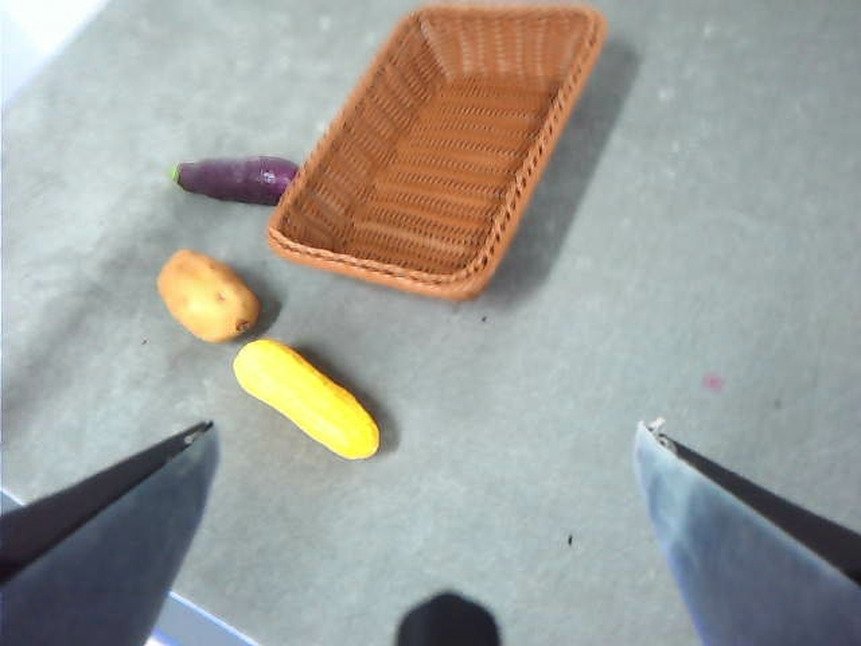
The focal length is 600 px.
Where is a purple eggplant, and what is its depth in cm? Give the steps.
Pixel: (256, 181)
Edge pixels: (231, 199), (235, 159)
Size in the image = √((235 - 231)² + (199 - 159)²) = 40 px
Physical size ≈ 3.7 cm
Distance = focal length × physical size / size in the image = 600 × 3.7 / 40 = 55.5 cm
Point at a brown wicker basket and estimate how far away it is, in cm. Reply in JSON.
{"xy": [410, 195], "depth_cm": 51.8}
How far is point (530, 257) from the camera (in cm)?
46.2
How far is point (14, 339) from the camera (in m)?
0.571
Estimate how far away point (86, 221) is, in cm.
62.8
